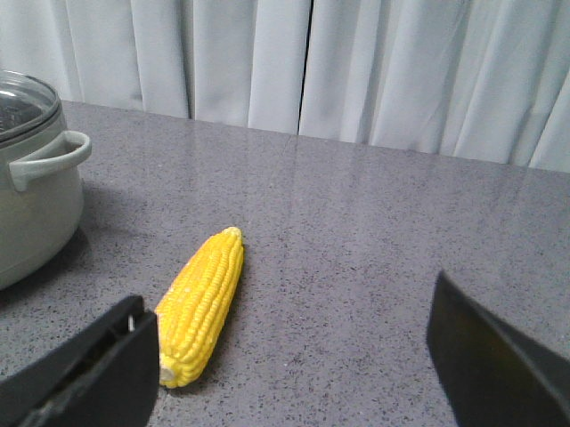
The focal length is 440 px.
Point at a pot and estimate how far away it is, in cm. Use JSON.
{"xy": [42, 153], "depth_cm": 34.6}
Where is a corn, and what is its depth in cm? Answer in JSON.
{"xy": [192, 309], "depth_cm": 31.8}
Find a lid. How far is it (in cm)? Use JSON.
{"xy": [28, 100], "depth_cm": 42.4}
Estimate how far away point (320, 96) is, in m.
0.730
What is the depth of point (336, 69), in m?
0.706
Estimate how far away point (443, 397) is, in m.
0.325
